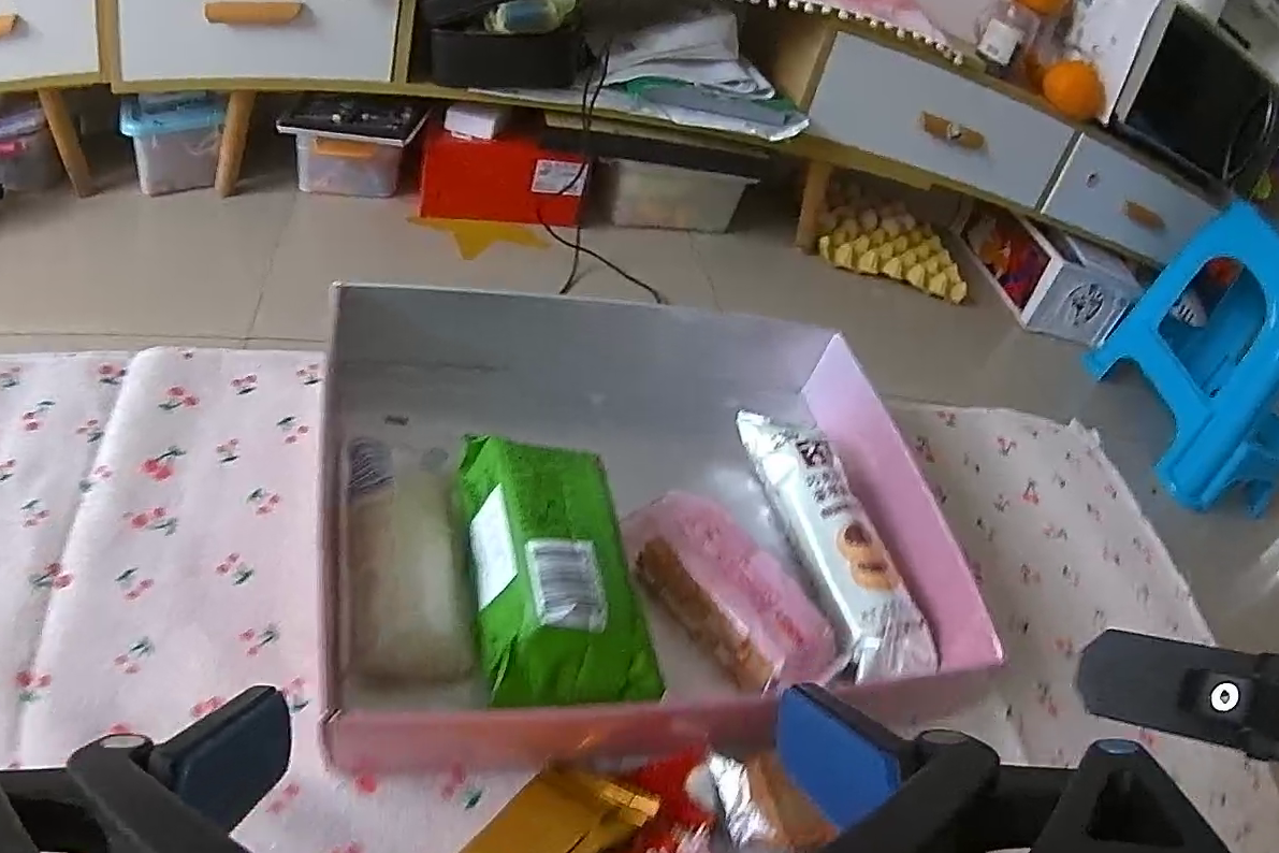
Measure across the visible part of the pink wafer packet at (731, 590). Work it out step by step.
Physical size ≈ 4.4 cm
Opposite edges: (687, 632), (770, 554)
Size in the image = √((770 − 687)² + (632 − 554)²) = 114 px
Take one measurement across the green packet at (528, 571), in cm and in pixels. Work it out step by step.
Physical size ≈ 5.0 cm
Opposite edges: (475, 578), (625, 561)
Size in the image = √((625 − 475)² + (578 − 561)²) = 151 px
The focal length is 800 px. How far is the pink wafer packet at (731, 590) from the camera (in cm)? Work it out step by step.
Depth = focal length × physical size / size in the image = 800 × 4.4 / 114 = 30.9 cm
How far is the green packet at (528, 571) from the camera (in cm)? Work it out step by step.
Depth = focal length × physical size / size in the image = 800 × 5.0 / 151 = 26.5 cm
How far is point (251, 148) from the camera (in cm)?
103.6
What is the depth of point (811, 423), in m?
0.398
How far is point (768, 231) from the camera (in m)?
1.200
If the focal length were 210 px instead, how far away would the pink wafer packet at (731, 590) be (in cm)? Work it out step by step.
Depth = focal length × physical size / size in the image = 210 × 4.4 / 114 = 8.1 cm
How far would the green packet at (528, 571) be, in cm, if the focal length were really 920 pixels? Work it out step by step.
Depth = focal length × physical size / size in the image = 920 × 5.0 / 151 = 30.5 cm
